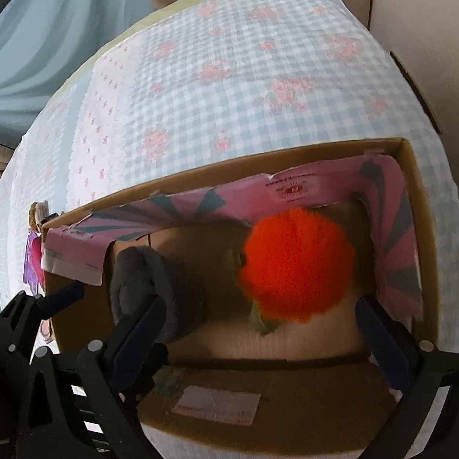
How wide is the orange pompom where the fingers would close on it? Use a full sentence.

A gripper closing on the orange pompom needs an opening of about 3 inches.

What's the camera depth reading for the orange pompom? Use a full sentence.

The estimated depth of the orange pompom from the camera is 5 inches.

